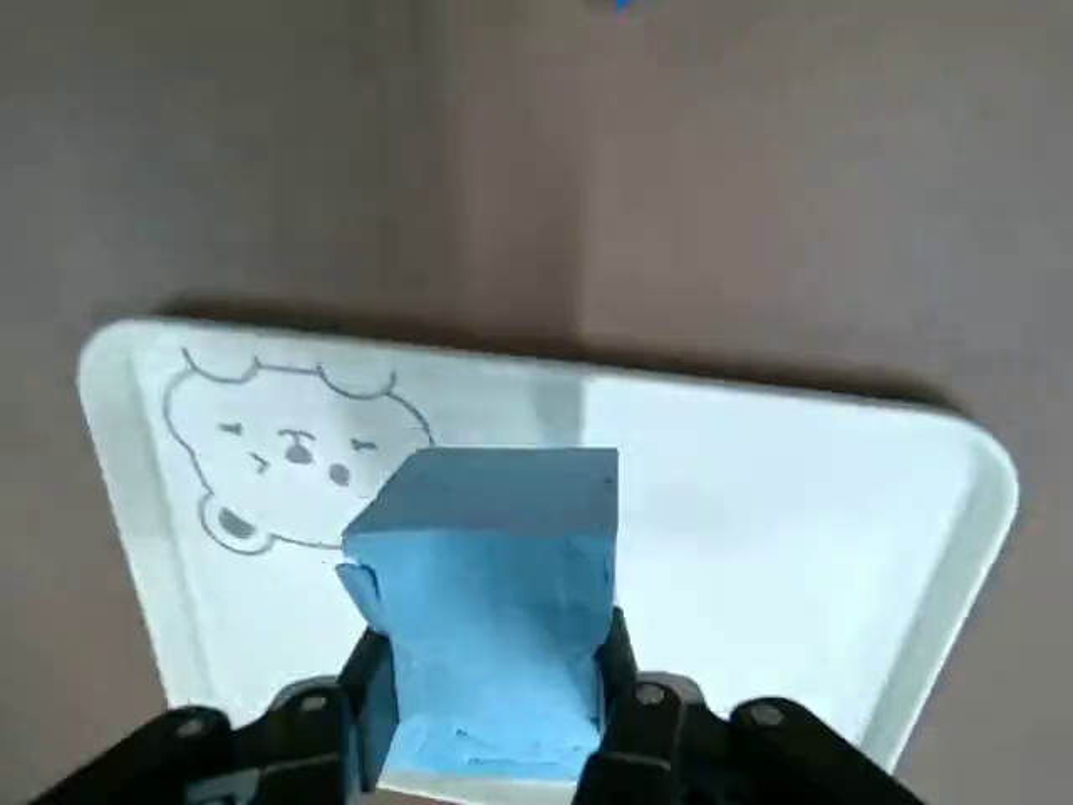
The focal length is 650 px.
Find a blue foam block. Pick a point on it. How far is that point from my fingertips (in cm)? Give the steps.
Where the fingertips would meet: pixel (503, 633), depth ≈ 15.6 cm
Blue foam block: pixel (482, 552), depth ≈ 12.3 cm
Forward = object depth - fingertip depth = 12.3 - 15.6 = -3.3 cm
Right of the fingertips ≈ -0.2 cm
Down from the fingertips ≈ -2.7 cm
Total distance = √(forward² + right² + down²) = √((-3.3)² + (-0.2)² + (-2.7)²) = 4.3 cm
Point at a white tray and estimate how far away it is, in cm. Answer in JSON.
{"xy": [810, 537], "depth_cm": 20.8}
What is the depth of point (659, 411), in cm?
19.8
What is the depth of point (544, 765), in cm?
14.0
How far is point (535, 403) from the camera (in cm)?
20.4
